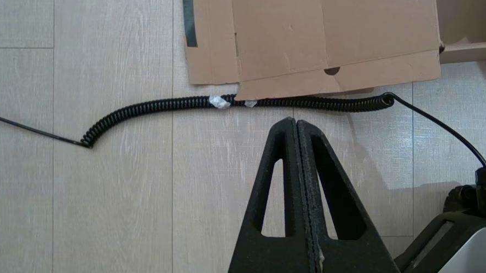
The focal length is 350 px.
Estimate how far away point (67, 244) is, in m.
0.594
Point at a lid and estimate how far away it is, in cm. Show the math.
Location: (330, 10)
Edges: (184, 22), (438, 22)
Size in pixels = 438 - 184 = 254 px
Actual size ≈ 39.0 cm
Depth = focal length × actual size / size in pixels = 350 × 39.0 / 254 = 53.7 cm
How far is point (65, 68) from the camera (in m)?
0.592
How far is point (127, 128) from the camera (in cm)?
59.2
